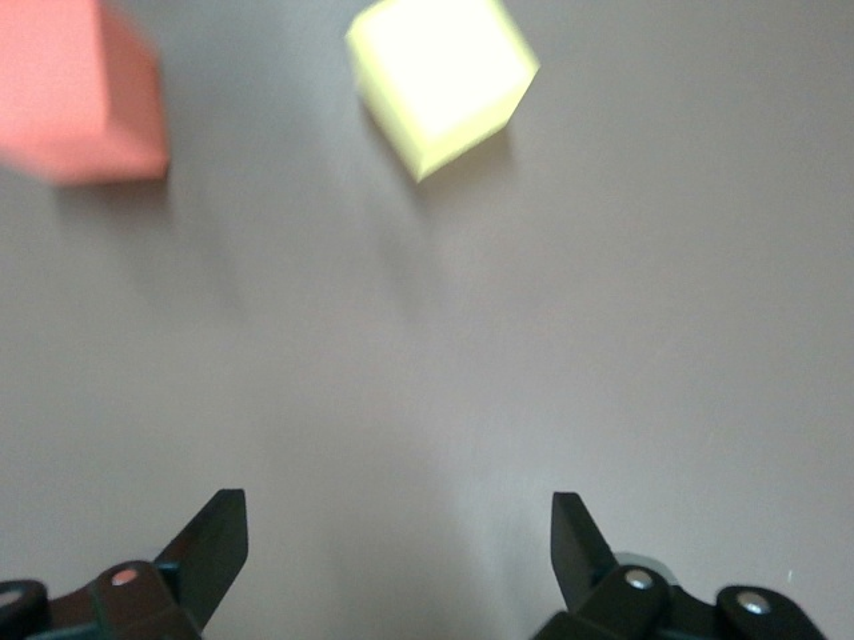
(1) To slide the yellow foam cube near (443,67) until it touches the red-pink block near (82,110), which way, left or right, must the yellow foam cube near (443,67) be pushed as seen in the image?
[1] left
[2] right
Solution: [1]
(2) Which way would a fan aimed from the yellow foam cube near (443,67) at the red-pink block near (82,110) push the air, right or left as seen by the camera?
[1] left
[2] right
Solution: [1]
